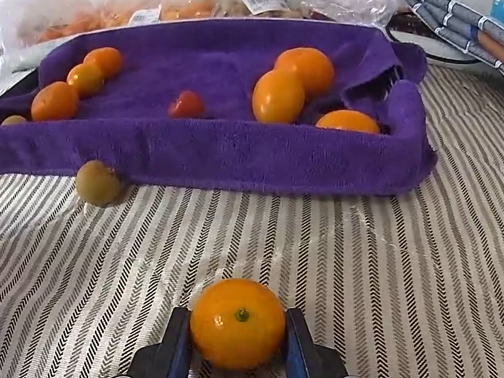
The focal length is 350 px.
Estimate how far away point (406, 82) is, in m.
0.19
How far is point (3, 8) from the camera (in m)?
0.30
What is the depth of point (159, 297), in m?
0.15
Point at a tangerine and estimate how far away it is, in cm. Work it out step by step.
Position in the image: (237, 323)
Endpoints: (190, 324), (284, 324)
Size in pixels = 284 − 190 = 94 px
Actual size ≈ 3.0 cm
Depth = focal length × actual size / size in pixels = 350 × 3.0 / 94 = 11.2 cm
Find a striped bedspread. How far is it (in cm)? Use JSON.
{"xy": [460, 297], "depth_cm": 13.1}
